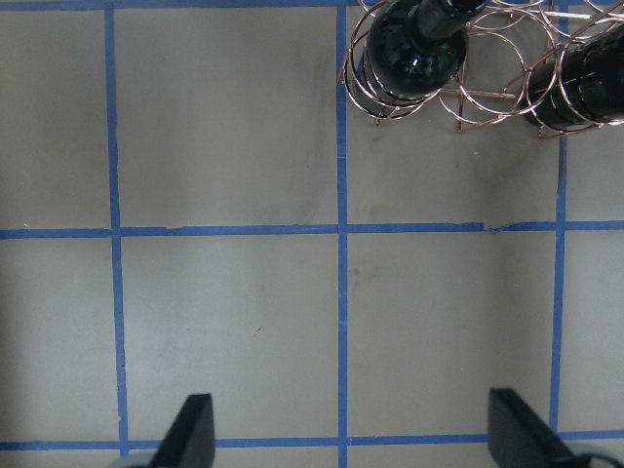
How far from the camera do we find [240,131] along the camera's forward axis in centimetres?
47.9

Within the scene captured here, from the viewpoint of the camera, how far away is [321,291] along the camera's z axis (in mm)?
493

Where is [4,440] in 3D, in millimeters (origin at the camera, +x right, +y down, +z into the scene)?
(-351, 235, 500)

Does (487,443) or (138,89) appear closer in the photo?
(138,89)

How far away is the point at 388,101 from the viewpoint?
0.364 metres

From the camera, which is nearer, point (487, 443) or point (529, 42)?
point (529, 42)

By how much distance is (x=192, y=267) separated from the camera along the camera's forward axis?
0.489 m

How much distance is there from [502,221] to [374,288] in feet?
0.513

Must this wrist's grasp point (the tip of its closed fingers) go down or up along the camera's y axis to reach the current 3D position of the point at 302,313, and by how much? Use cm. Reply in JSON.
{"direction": "down", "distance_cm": 3.0}

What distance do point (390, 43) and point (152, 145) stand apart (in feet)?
0.934

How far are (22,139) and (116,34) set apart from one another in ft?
0.491

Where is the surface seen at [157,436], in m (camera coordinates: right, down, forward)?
(-0.179, 0.229, 0.502)

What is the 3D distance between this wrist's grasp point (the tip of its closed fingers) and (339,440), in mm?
387

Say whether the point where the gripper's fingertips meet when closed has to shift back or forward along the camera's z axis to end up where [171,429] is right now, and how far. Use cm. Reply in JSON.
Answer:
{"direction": "back", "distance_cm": 3.8}

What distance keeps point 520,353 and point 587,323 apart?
0.269ft

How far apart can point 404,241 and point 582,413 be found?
11.19 inches

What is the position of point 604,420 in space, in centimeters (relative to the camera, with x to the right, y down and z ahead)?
(32.6, 21.5, 50.7)

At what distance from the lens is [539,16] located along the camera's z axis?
0.474m

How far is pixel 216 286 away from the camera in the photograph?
491 millimetres

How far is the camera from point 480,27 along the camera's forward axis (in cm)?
44.0

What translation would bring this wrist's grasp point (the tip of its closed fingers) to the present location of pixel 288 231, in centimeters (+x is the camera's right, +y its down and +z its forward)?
(-4.3, -6.0, 32.8)

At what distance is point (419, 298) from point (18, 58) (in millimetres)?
498

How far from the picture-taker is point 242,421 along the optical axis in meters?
0.502

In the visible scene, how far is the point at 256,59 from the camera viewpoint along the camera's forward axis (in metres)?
0.474
